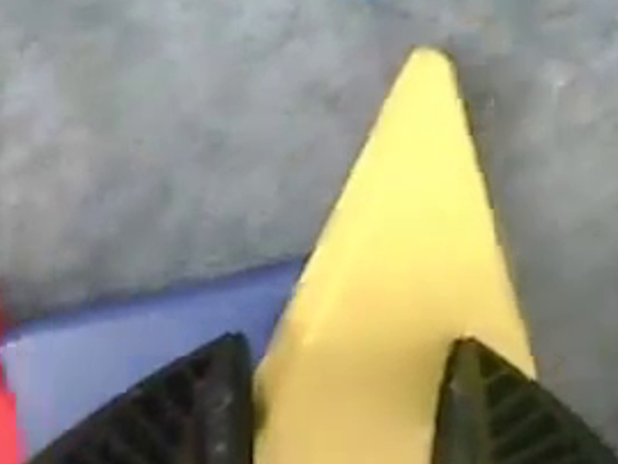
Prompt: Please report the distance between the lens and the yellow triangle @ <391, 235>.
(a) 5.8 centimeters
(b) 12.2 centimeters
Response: (b) 12.2 centimeters

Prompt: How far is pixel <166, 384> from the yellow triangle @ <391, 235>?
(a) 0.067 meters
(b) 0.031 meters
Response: (b) 0.031 meters

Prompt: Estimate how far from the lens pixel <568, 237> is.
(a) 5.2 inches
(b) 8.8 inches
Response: (a) 5.2 inches

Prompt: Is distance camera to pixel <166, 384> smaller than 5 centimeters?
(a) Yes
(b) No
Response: (b) No

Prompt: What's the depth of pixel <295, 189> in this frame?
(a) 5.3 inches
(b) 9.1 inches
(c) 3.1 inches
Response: (a) 5.3 inches

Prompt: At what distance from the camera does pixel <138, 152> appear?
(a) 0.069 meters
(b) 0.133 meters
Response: (b) 0.133 meters

